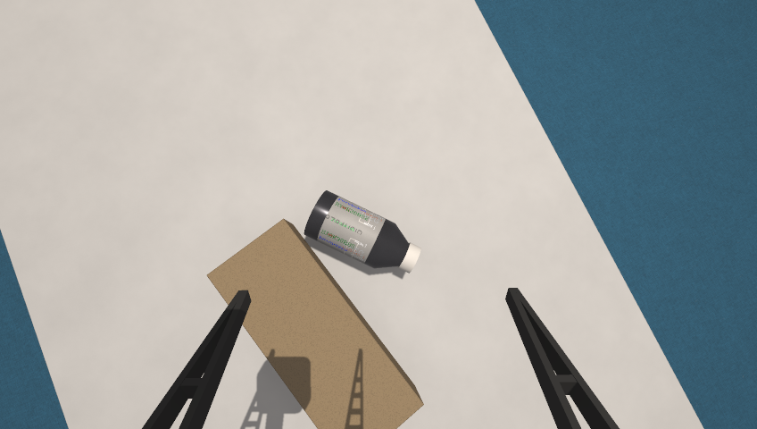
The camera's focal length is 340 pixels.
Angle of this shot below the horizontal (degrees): 81°
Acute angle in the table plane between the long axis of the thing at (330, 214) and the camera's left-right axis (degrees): 26°
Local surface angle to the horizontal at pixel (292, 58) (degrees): 0°
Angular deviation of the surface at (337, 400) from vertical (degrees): 90°
